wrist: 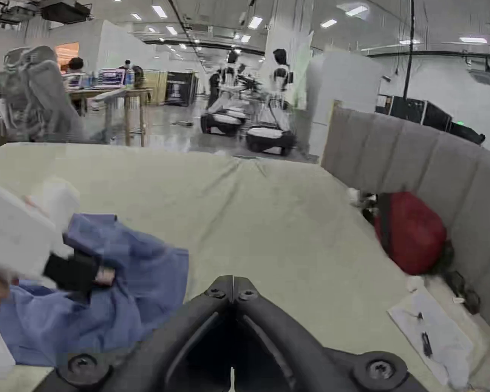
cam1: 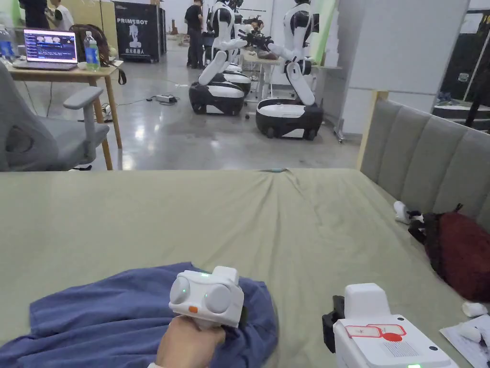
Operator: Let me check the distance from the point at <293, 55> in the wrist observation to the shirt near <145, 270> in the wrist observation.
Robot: about 6.2 m
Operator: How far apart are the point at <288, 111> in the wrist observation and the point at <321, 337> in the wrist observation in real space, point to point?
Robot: about 3.2 m
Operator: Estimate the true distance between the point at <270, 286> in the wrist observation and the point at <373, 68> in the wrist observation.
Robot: about 3.5 m
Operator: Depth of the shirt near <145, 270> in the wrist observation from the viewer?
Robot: about 0.3 m
